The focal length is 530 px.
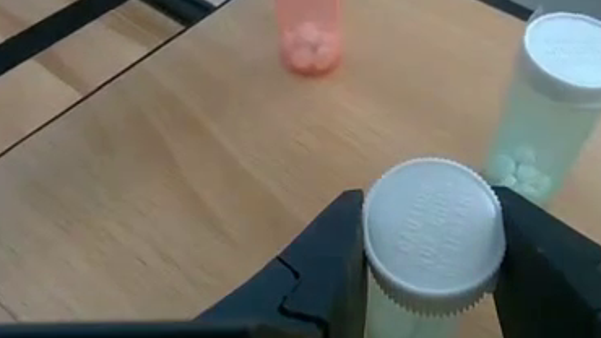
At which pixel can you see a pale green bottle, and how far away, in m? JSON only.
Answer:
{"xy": [429, 254], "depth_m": 0.084}

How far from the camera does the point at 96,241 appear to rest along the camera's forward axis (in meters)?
0.16

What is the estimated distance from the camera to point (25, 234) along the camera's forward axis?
6.54 inches

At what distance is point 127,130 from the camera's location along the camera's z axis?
0.617ft

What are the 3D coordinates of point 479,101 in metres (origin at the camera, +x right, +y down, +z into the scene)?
(0.067, -0.025, 0.189)

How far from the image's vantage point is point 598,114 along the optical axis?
0.365ft

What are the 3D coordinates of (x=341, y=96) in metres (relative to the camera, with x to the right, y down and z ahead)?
(0.016, -0.027, 0.194)

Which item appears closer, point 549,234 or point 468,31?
point 549,234

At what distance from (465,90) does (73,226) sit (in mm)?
139

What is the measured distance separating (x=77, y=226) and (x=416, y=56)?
0.13 metres

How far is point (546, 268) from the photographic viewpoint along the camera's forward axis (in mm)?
68

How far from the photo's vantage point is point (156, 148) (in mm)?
183

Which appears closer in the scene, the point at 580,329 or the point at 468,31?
the point at 580,329

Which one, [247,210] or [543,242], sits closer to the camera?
[543,242]

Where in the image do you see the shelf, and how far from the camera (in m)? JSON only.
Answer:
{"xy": [158, 153], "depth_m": 0.182}

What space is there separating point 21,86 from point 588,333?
0.43 meters

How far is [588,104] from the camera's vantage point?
108 mm

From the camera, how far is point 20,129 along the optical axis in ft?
1.26
